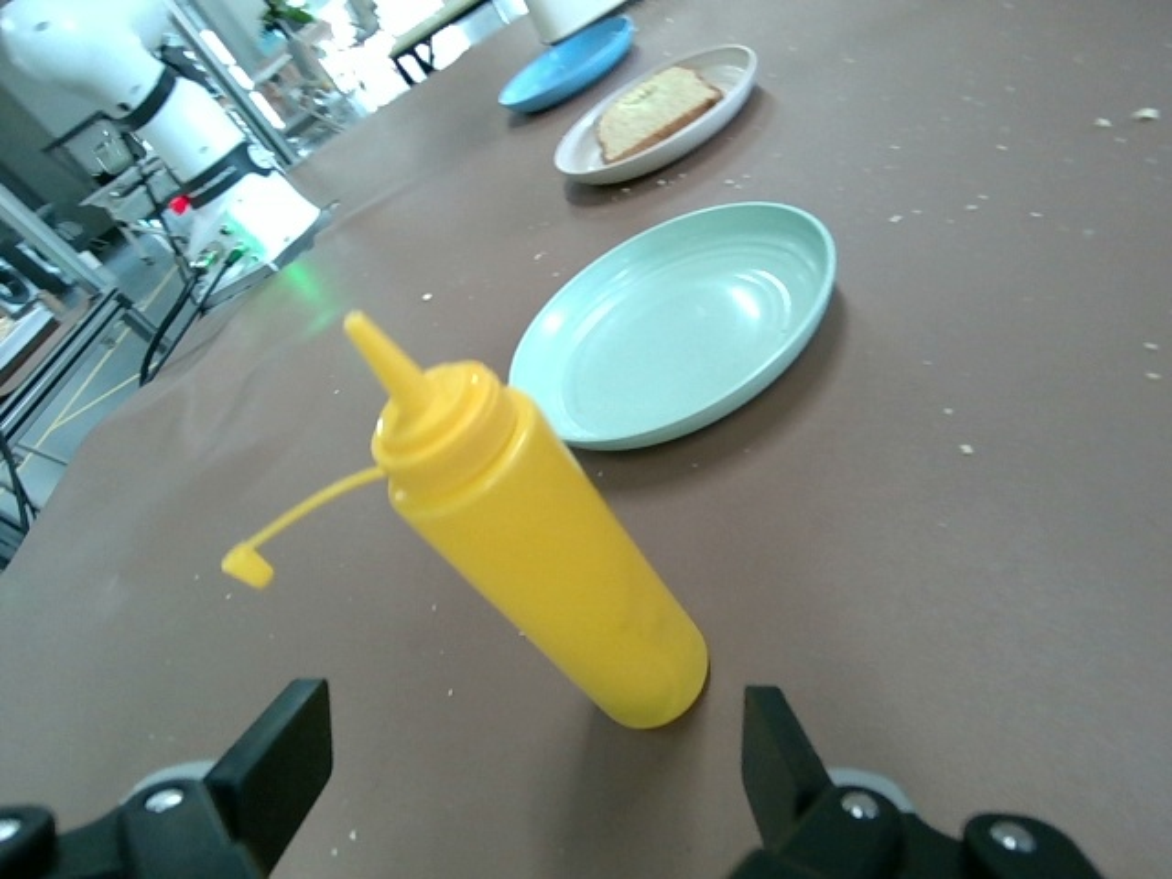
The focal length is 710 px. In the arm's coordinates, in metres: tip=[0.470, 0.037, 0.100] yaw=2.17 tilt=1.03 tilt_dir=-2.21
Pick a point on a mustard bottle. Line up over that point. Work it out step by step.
Mustard bottle: pixel (473, 462)
Going straight down, the gripper lands at: (710, 836)
Error right in the picture ≈ 0.001 m
Error up in the picture ≈ 0.045 m
Picture right, in the arm's axes = (cos(yaw), sin(yaw)) = (cos(2.17), sin(2.17)) = (-0.564, 0.826)
Picture up, in the arm's axes = (-sin(yaw), cos(yaw)) = (-0.826, -0.564)
Move = error right × picture right + error up × picture up = 0.001 × (-0.564, 0.826) + 0.045 × (-0.826, -0.564) = (-0.038, -0.025) m
Goal = tip + move = (0.470, 0.037) + (-0.038, -0.025) = (0.432, 0.012) m
Distance to move = √((-0.038)² + (-0.025)²) = 0.045 m
Already lined up (within 0.02 m)? 0.045 ≥ 0.02, so no
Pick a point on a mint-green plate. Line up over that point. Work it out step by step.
Mint-green plate: pixel (682, 321)
Going straight down, the gripper lands at: (710, 836)
Error right in the picture ≈ 0.023 m (measured parallel to the ground, though from here the point appears left of the landing spot)
Error up in the picture ≈ 0.281 m
Picture right, in the arm's axes = (cos(yaw), sin(yaw)) = (cos(2.17), sin(2.17)) = (-0.564, 0.826)
Picture up, in the arm's axes = (-sin(yaw), cos(yaw)) = (-0.826, -0.564)
Move = error right × picture right + error up × picture up = 0.023 × (-0.564, 0.826) + 0.281 × (-0.826, -0.564) = (-0.245, -0.139) m
Goal = tip + move = (0.470, 0.037) + (-0.245, -0.139) = (0.225, -0.102) m
Distance to move = √((-0.245)² + (-0.139)²) = 0.282 m
Already lined up (within 0.02 m)? 0.282 ≥ 0.02, so no
